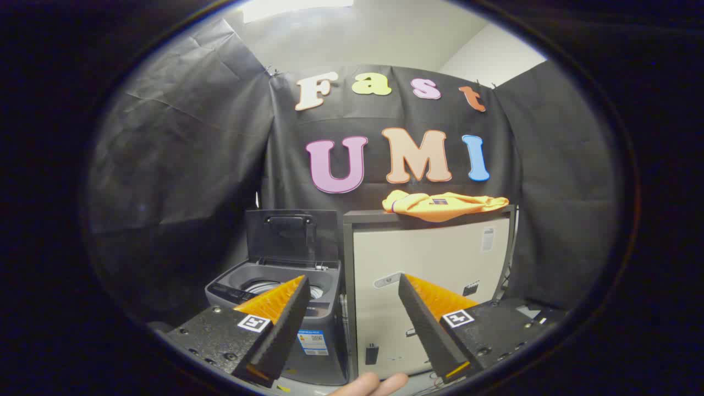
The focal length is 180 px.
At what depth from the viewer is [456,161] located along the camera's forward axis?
79.5cm

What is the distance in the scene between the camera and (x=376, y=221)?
296 mm

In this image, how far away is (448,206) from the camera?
27.4cm

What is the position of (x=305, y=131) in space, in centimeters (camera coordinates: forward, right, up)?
(84.7, -27.3, 44.9)

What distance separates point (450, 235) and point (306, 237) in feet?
1.490

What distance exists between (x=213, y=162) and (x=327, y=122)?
23.50 inches

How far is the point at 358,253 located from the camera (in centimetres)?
29.4

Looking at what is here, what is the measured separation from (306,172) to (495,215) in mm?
822

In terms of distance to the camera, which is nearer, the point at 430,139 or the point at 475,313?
the point at 475,313

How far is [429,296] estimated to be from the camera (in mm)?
100

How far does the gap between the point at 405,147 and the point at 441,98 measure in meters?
0.499

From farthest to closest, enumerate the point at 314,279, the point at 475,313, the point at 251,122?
1. the point at 251,122
2. the point at 314,279
3. the point at 475,313

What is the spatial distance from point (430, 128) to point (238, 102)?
956 millimetres

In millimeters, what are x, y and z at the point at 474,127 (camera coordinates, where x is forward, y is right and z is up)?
(791, 681, 518)

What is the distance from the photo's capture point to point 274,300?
9.3 centimetres

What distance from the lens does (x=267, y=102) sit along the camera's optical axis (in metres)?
0.774

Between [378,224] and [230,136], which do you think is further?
[230,136]

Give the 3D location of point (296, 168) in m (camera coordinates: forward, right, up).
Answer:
(0.873, -0.315, 0.221)

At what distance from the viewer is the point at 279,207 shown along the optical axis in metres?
0.834

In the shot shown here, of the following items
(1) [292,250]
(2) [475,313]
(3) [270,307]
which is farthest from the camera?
(1) [292,250]

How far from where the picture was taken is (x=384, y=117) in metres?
0.806

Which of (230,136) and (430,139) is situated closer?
(230,136)

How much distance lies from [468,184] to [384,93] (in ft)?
2.390
